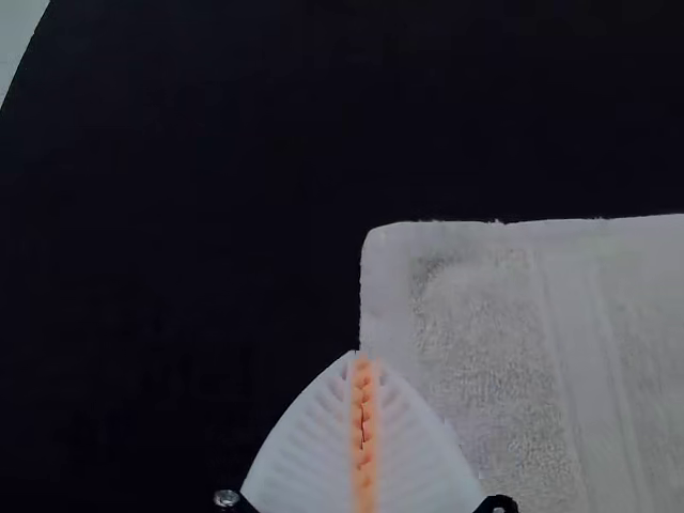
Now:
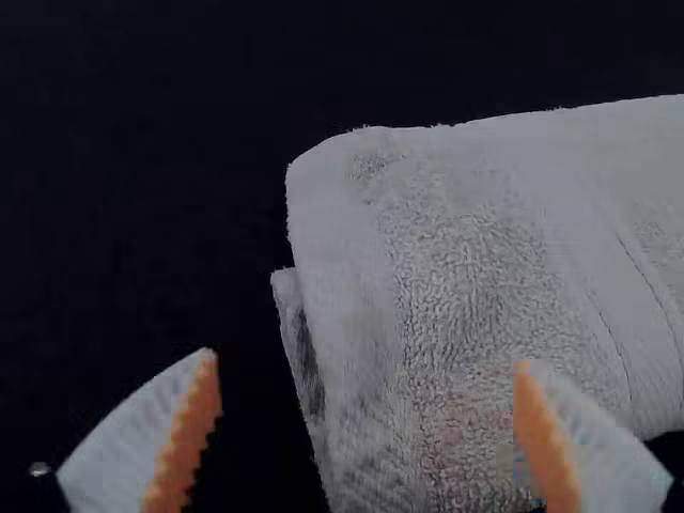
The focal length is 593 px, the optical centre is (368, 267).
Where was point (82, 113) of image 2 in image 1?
out of view
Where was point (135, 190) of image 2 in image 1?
out of view
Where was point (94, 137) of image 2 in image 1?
out of view
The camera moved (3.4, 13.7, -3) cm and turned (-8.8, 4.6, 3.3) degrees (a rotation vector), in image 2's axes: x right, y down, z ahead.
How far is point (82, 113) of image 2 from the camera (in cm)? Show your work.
Same point in image 1: out of view, so can't triangulate
Depth ≈ 19.5 cm
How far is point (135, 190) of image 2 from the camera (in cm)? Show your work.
Same point in image 1: out of view, so can't triangulate
Depth ≈ 18.0 cm
